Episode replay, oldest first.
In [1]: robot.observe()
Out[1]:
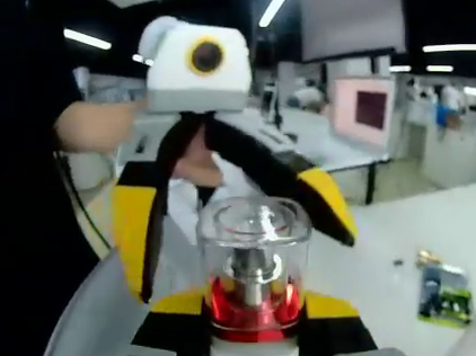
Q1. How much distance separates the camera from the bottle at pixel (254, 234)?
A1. 74mm

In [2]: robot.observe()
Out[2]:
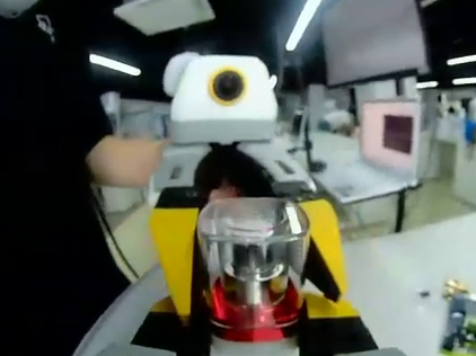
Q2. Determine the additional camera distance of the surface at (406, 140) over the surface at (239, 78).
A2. 409mm

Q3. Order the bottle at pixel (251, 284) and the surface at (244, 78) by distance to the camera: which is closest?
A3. the bottle at pixel (251, 284)

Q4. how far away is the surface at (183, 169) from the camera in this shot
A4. 144mm

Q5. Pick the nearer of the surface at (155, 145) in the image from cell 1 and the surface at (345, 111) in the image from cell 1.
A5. the surface at (155, 145) in the image from cell 1

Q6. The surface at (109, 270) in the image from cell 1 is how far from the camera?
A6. 207mm

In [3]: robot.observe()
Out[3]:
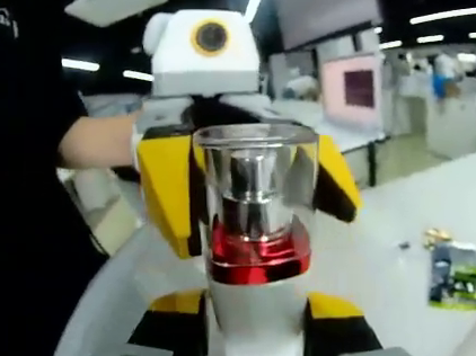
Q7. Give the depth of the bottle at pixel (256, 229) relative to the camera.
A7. 71mm

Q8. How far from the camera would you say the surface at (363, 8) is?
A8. 383mm

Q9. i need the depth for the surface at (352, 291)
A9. 313mm

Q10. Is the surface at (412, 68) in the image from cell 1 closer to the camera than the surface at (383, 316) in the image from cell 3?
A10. no

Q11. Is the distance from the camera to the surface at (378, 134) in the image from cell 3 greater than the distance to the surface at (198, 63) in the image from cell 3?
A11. yes

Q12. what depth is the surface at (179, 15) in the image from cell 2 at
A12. 2207mm

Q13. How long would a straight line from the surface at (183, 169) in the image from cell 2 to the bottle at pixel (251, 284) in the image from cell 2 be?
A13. 90mm

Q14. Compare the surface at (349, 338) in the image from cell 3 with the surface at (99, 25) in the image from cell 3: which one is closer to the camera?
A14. the surface at (349, 338) in the image from cell 3

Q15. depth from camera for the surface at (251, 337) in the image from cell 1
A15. 75mm

